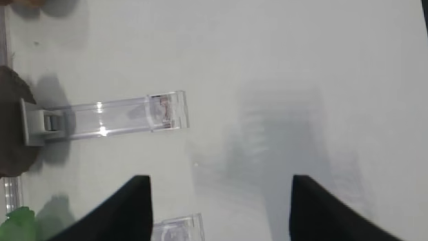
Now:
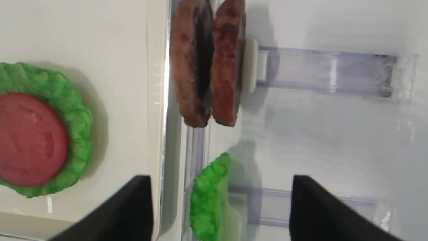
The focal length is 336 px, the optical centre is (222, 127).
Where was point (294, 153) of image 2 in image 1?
[105, 194]
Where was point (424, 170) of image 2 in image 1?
[216, 180]
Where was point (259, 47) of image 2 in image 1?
[53, 108]
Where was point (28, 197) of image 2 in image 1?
out of view
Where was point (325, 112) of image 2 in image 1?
[124, 151]
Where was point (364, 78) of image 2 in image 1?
[148, 117]
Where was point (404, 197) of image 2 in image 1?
[208, 208]
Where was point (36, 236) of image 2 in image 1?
out of view
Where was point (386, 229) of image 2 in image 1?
out of view
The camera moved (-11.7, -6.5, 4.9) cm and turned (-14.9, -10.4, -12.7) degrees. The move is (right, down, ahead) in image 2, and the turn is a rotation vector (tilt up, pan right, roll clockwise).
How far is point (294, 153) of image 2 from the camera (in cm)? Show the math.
Match in image 1: (105, 194)
Lens distortion: small
Corrected for the turn = (105, 194) rotated by (14.9, 10.4, 12.7) degrees = (169, 86)
Parallax in x = 169 - 294 = -125 px
Pixels from centre = 169 - 222 = -53 px
Depth = (focal length · move right - pixels from centre · move ahead) / parallax = (336 · (-11.7) - (-53) · 4.9) / (-125) = (-3931.2 - (-259.7)) / (-125) = -3671.5 / (-125) = 29.4 cm
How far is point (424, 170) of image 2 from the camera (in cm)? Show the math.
Match in image 1: (216, 180)
Lens distortion: small
Corrected for the turn = (216, 180) rotated by (14.9, 10.4, 12.7) degrees = (275, 97)
Parallax in x = 275 - 424 = -149 px
Pixels from centre = 275 - 222 = 53 px
Depth = (focal length · move right - pixels from centre · move ahead) / parallax = (336 · (-11.7) - 53 · 4.9) / (-149) = (-3931.2 - 259.7) / (-149) = -4190.9 / (-149) = 28.1 cm
